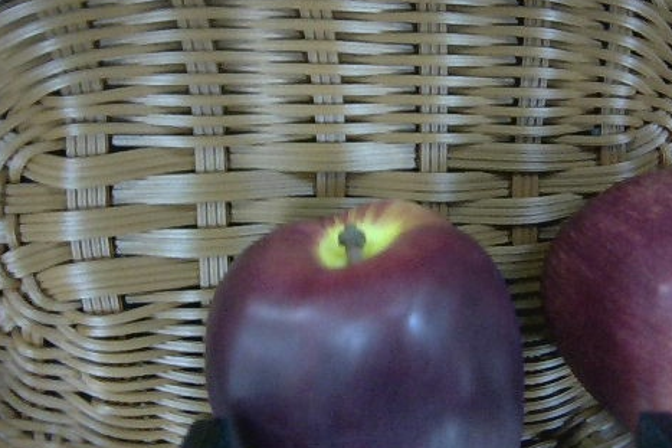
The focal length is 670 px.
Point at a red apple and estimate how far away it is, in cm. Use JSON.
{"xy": [366, 368], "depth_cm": 13.7}
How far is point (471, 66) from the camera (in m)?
0.200
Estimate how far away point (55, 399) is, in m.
0.206
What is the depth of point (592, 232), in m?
0.184
